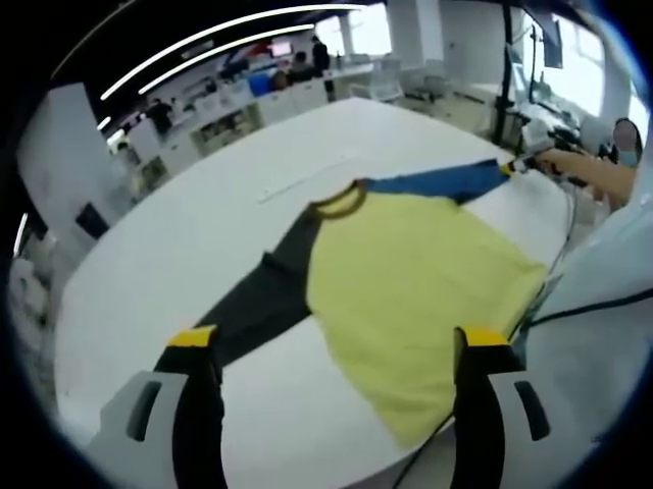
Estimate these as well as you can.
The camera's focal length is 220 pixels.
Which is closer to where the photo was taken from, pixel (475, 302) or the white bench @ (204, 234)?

Pixel (475, 302).

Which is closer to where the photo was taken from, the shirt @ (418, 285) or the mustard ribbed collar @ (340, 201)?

The shirt.

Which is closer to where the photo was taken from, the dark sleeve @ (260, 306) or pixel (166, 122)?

The dark sleeve @ (260, 306).

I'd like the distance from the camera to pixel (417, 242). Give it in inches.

Roughly 14.0 in.

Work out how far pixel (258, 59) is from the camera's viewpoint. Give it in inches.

Roughly 157.6 in.

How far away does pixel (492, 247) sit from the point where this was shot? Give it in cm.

Roughly 31.7 cm.

